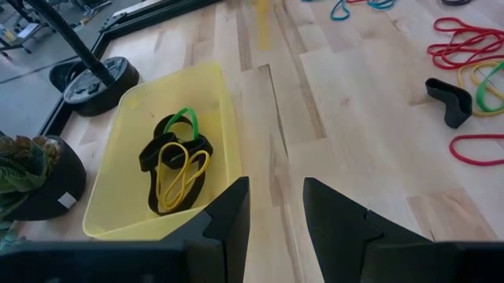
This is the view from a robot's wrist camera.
Along the gripper's pointing direction, the translucent-yellow bin at 120,218 lies ahead of the fingertips by 10cm.
The fingertips would draw even with the small potted plant at 42,172 after a forward move of 13cm.
Viewed through the wrist-mounted camera, the translucent-yellow bin at 120,218 is displaced vertically from the gripper's boresight by 9cm down.
The lateral offset of the small potted plant at 42,172 from the gripper fingertips is 22cm to the left.
